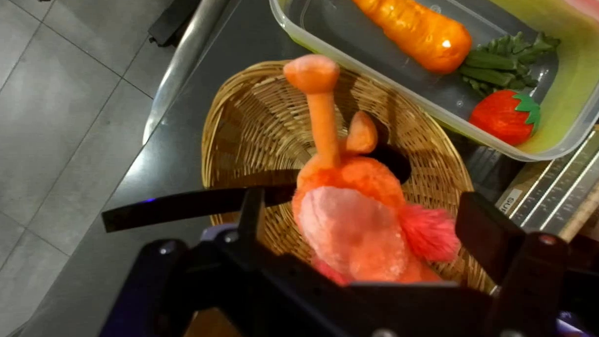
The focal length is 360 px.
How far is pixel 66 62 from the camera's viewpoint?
103.4cm

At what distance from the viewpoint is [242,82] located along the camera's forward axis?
0.230 m

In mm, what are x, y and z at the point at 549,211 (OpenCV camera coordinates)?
(173, 30, 251)

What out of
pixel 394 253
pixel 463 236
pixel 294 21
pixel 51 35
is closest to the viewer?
pixel 463 236

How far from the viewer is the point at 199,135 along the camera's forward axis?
1.018 ft

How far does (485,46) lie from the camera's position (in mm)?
295

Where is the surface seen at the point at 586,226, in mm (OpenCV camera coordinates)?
(196, 40, 249)

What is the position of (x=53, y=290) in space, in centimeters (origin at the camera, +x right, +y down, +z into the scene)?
(-22.1, 10.9, 32.2)

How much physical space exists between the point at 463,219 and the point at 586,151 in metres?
0.166

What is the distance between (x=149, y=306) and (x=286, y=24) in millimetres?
200

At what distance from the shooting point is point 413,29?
0.862ft

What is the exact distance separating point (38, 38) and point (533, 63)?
1.224 meters

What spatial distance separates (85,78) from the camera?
3.413 feet

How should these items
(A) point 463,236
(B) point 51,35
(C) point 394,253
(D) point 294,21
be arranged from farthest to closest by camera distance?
(B) point 51,35
(D) point 294,21
(C) point 394,253
(A) point 463,236

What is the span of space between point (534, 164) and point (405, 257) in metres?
0.156

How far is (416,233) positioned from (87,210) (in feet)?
3.730

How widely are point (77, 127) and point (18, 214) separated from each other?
333mm

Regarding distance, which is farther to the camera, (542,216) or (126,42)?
(126,42)

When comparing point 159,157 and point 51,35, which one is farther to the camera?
point 51,35

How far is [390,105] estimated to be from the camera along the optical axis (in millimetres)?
254

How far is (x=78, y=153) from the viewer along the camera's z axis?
3.520 ft

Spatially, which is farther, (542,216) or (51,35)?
(51,35)

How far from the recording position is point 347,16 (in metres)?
0.298
